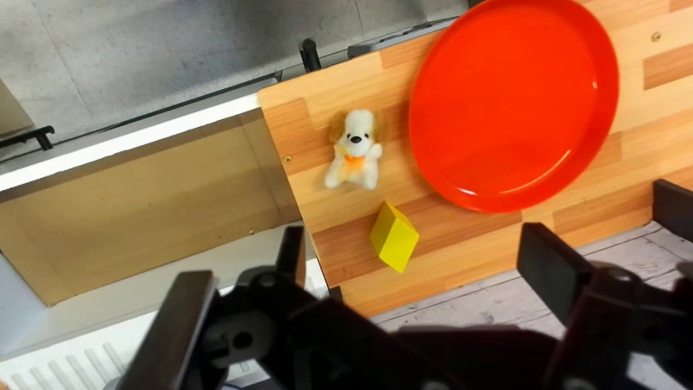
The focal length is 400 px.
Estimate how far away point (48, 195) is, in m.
0.418
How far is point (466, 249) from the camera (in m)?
0.392
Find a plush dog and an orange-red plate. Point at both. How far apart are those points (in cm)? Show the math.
Plush dog: at (357, 129), depth ≈ 31.2 cm
Orange-red plate: at (516, 95), depth ≈ 34.4 cm
Difference in the image plane ≈ 14.2 cm
Depth difference = 34.4 - 31.2 = 3.2 cm
Distance = √(difference in the image plane² + depth difference²) = √(14.2² + 3.2²) = 14.6 cm
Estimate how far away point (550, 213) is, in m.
0.389
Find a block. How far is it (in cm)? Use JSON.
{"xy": [393, 233], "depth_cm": 33.2}
